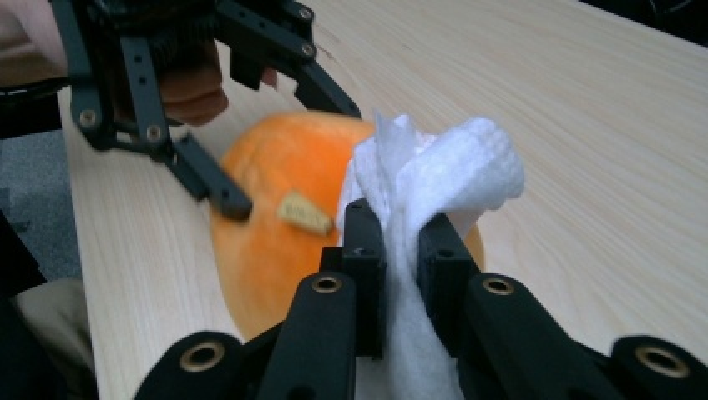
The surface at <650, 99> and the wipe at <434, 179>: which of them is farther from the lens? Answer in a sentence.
The surface at <650, 99> is deeper.
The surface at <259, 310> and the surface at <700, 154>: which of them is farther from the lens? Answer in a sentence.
The surface at <700, 154> is deeper.
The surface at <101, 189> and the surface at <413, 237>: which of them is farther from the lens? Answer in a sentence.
The surface at <101, 189> is deeper.
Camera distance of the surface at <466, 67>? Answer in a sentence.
That's 370 millimetres.
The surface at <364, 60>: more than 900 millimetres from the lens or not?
no
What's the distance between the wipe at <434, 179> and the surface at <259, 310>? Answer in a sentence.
It comes to 67 millimetres.
